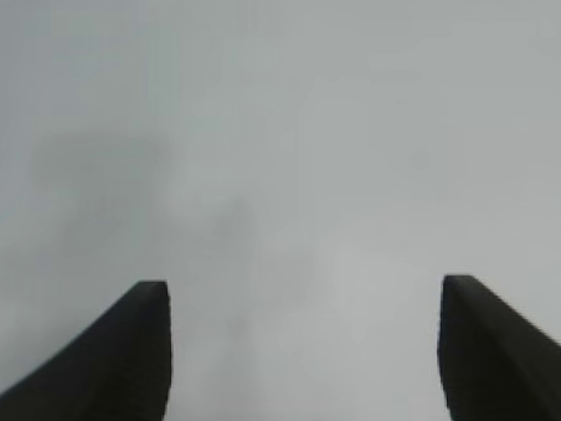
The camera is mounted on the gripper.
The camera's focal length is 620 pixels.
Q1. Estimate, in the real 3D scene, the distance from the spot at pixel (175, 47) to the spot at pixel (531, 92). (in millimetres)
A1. Roughly 260 mm

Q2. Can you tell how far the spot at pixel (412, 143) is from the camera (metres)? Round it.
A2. Roughly 0.41 m

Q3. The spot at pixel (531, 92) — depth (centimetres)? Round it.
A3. Roughly 41 cm

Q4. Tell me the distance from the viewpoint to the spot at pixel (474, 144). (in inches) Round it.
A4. Roughly 16 in

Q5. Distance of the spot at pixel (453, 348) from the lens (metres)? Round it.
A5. Roughly 0.11 m

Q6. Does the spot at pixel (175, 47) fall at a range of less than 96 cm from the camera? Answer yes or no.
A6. Yes

